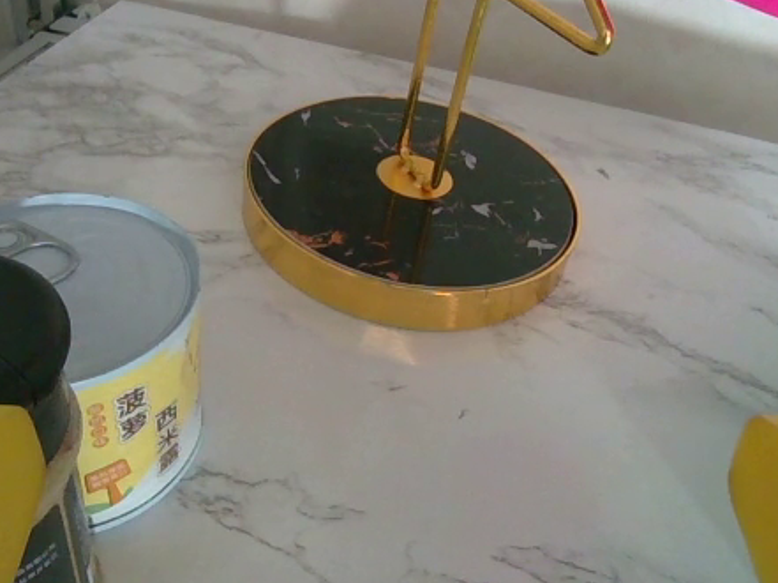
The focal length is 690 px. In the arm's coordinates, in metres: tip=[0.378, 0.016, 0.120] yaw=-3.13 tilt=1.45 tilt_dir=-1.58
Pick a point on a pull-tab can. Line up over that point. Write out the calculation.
Pull-tab can: pixel (99, 324)
Going straight down, the gripper lands: below the image
Error right in the image: about -0.063 m
Error up in the image: about 0.063 m
Image right, in the arm's axes = (cos(yaw), sin(yaw)) = (cos(-3.13), sin(-3.13)) = (-1.000, -0.012)
Image up, in the arm's axes = (-sin(yaw), cos(yaw)) = (0.012, -1.000)
Move = error right * image right + error up * image up = -0.063 * (-1.000, -0.012) + 0.063 * (0.012, -1.000) = (0.064, -0.062) m
Target = tip + move = (0.378, 0.016) + (0.064, -0.062) = (0.442, -0.046) m
Length of the move = sqrt(0.064^2 + (-0.062)^2) = 0.089 m
Lined up to begin with (within 0.02 m)? 0.089 >= 0.02, so no
